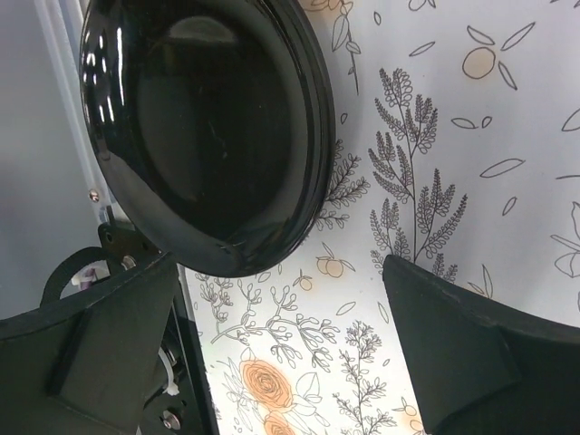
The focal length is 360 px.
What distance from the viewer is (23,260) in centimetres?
38.2

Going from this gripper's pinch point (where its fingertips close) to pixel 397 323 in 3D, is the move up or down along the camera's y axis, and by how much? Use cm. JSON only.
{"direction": "down", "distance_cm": 2.1}

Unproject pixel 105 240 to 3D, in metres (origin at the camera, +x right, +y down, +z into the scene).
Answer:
(-0.134, 0.015, 0.267)

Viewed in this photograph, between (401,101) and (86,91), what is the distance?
0.511ft

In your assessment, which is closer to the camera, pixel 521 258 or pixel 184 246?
pixel 521 258

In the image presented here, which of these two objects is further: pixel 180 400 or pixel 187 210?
pixel 180 400

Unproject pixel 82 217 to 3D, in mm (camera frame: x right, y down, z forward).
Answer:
(-160, -3, 281)

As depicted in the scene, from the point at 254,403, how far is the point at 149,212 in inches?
5.79

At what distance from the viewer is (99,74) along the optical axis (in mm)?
175

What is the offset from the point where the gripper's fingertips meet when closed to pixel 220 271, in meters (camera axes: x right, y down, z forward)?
(-0.030, 0.008, 0.031)

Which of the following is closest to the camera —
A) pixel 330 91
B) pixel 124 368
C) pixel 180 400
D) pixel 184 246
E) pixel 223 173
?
pixel 124 368

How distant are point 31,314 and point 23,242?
34.8 centimetres

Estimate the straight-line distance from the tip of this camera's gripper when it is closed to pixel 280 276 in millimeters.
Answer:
41

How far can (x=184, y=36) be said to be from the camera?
5.91 inches

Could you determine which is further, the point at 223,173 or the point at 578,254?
the point at 223,173

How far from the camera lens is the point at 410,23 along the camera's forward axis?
0.389 ft

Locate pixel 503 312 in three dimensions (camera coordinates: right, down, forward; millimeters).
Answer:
(54, 23, 87)

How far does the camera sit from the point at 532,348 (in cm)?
6.2

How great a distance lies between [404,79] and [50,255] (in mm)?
352

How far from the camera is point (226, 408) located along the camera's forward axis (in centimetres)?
26.2

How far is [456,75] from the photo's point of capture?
11.7 centimetres

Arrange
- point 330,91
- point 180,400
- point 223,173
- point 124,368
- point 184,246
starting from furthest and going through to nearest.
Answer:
point 180,400, point 184,246, point 223,173, point 330,91, point 124,368

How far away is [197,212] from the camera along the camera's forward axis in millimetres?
184

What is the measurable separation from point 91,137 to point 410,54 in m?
0.166

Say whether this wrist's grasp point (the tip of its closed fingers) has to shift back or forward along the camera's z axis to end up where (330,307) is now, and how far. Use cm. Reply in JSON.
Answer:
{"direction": "forward", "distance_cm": 2.8}

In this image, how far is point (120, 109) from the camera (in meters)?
0.181

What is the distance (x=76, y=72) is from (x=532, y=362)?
0.862ft
